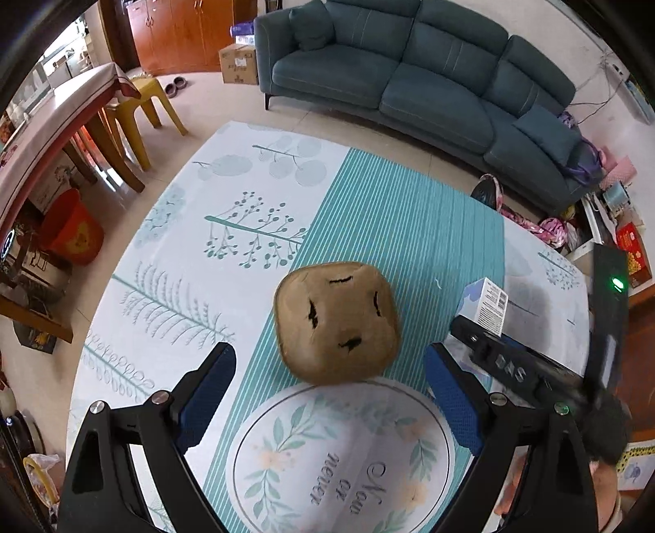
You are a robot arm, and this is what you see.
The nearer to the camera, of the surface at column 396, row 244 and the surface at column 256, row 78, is the surface at column 396, row 244.
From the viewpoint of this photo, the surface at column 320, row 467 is 15.4 cm away.
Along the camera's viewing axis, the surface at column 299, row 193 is 24.0 cm out.
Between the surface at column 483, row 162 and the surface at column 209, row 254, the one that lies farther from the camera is the surface at column 483, row 162.
